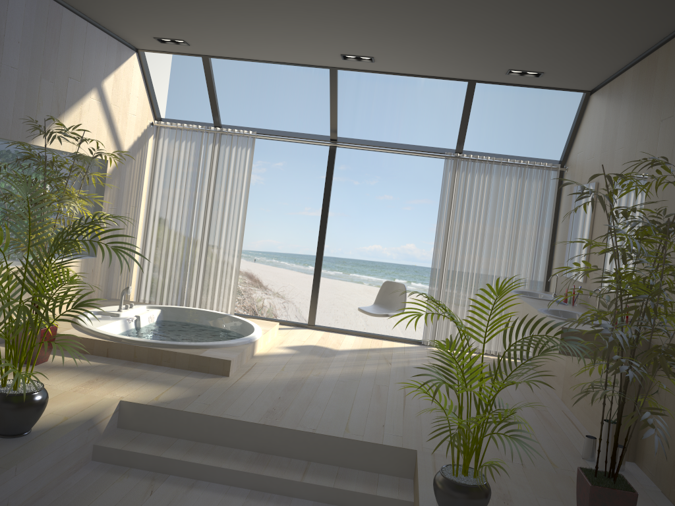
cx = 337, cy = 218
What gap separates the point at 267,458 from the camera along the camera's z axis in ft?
11.3

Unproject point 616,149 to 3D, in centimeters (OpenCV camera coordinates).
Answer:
(222, -54, 464)

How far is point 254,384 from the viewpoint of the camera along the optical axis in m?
4.25

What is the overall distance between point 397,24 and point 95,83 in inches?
114

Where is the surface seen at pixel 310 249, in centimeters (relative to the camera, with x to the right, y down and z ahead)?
(-76, 90, 1671)

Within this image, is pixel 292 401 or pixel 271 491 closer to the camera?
pixel 271 491

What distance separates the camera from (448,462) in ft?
10.7

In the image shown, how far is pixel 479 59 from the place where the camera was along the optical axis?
4.95m

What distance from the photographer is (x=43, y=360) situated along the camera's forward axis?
4146 millimetres

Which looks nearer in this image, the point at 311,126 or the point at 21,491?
the point at 21,491

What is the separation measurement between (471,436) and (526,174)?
3.77m

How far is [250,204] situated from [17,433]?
13.5 m

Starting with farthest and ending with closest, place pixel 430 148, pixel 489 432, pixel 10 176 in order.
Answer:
pixel 430 148, pixel 10 176, pixel 489 432

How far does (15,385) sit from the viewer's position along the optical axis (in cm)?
292

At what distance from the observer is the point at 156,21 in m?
4.99

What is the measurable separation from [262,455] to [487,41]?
3332mm

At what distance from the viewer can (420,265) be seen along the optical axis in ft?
54.1

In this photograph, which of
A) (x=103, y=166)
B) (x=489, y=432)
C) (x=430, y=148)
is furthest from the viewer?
(x=430, y=148)

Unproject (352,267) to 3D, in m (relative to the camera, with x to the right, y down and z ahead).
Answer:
(0.43, 1.41, 16.73)

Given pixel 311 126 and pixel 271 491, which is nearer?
pixel 271 491

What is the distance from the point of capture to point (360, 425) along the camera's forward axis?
12.1 feet

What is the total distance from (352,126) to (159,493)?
46.9ft

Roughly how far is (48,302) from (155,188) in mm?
3823
